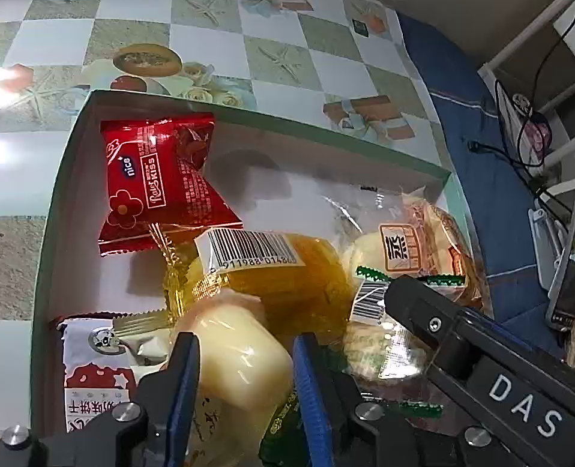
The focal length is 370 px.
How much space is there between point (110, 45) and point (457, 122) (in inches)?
14.82

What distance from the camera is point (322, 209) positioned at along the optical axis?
259 mm

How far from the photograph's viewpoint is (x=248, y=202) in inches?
9.27

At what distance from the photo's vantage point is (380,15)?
0.401 metres

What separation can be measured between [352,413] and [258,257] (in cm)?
10.3

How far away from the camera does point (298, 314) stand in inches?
6.96

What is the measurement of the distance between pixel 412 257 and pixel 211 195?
121 millimetres

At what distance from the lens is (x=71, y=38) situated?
226 mm

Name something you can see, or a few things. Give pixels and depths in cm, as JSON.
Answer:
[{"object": "pale yellow pudding cup", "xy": [239, 359], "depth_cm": 11.0}]

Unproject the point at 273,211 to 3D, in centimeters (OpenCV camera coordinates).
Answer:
(-0.9, -1.4, 24.1)

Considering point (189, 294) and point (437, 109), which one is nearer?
point (189, 294)

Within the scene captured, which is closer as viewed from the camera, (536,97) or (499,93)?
(499,93)

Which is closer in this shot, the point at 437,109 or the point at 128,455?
the point at 128,455

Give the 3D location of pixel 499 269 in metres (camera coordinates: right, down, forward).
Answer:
(0.220, 0.035, 0.336)

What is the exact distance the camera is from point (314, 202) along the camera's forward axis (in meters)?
0.258

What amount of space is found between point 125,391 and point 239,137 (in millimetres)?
172

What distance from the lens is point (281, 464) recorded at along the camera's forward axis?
0.544 ft

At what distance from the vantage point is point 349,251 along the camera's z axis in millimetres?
226
